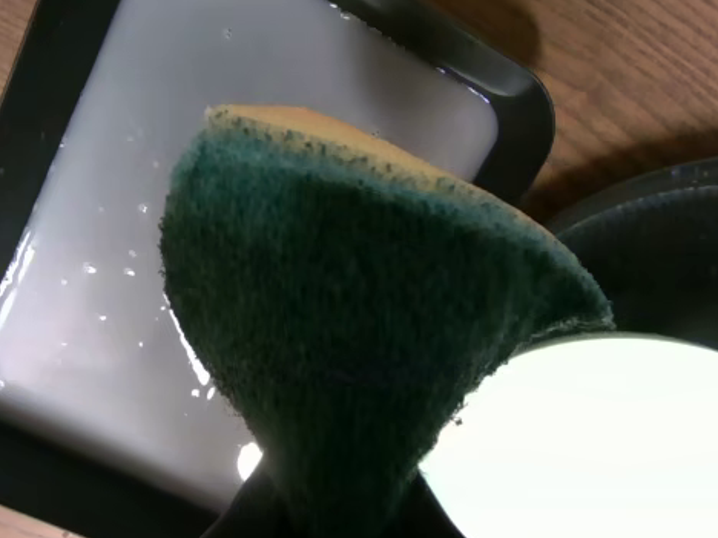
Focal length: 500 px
The estimated depth of the spot at pixel (x=52, y=249) from the camera is 22.6 cm.
Measured from the camera, the spot at pixel (x=11, y=207) is 20.5 cm away.
The spot at pixel (x=29, y=327) appears at a camera distance of 23.5 cm.
Comparing how far the spot at pixel (x=600, y=390) and the spot at pixel (x=597, y=244) are from the camera, the nearer is the spot at pixel (x=600, y=390).
Looking at the spot at pixel (x=5, y=426) and the spot at pixel (x=442, y=239), the camera sits closer to the spot at pixel (x=442, y=239).
Straight-line distance, the spot at pixel (x=442, y=239) to the spot at pixel (x=52, y=249): 22.1 cm.
